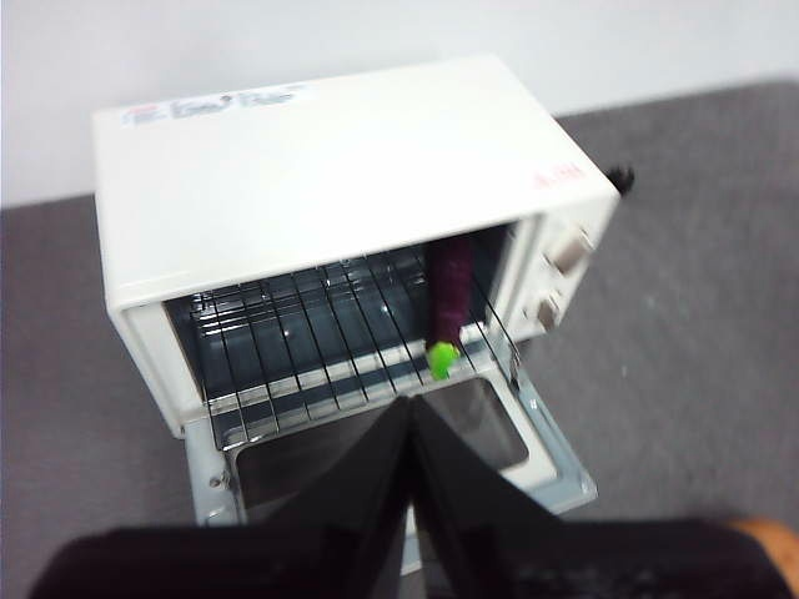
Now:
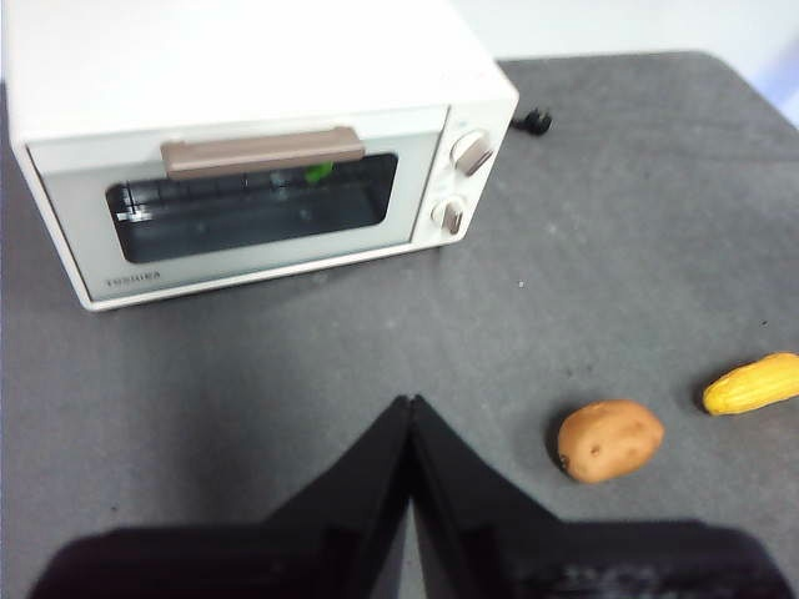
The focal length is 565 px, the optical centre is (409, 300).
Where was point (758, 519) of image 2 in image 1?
out of view
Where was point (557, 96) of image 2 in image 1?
[637, 148]
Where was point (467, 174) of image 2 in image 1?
[562, 270]
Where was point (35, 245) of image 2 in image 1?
[123, 365]
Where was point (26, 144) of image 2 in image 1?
[122, 309]
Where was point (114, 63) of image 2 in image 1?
[198, 205]
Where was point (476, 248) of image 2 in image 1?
[569, 333]
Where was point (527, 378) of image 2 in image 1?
[643, 487]
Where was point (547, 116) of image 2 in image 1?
[630, 174]
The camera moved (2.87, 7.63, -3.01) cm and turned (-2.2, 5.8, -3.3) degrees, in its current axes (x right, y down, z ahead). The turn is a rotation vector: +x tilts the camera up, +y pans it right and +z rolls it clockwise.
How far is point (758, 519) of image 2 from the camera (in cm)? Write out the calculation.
Same point in image 1: out of view, so can't triangulate
Depth by eye ≈ 50.4 cm
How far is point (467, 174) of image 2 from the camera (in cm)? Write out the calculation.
Same point in image 1: (562, 270)
Lens distortion: small
Corrected for the turn = (562, 270) rotated by (2.2, -5.8, 3.3) degrees = (504, 256)
Disparity in y = 256 - 174 = 82 px
Pixels from centre = 256 - 300 = -44 px
Depth = (focal length × move down - pixels from centre × move ahead) / disparity = (565 × 7.63 - (-44) × (-3.01)) / 82 = (4310.95 - 132.44) / 82 = 4178.51 / 82 = 51.0 cm
